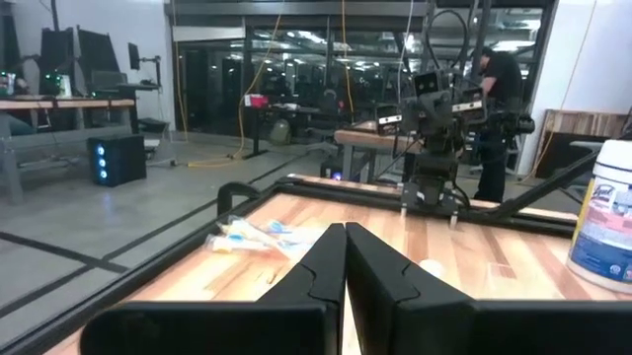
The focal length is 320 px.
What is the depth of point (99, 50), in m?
3.863
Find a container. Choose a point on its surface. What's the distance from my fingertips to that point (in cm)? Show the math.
Where the fingertips would meet: at (347, 236), depth ≈ 11.0 cm
Container: at (599, 255), depth ≈ 47.4 cm
Forward = object depth - fingertip depth = 47.4 - 11.0 = 36.4 cm
Right of the fingertips ≈ 41.2 cm
Down from the fingertips ≈ 9.4 cm
Distance = √(forward² + right² + down²) = √(36.4² + 41.2² + 9.4²) = 55.8 cm
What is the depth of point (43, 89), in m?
3.183
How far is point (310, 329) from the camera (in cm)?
3.5
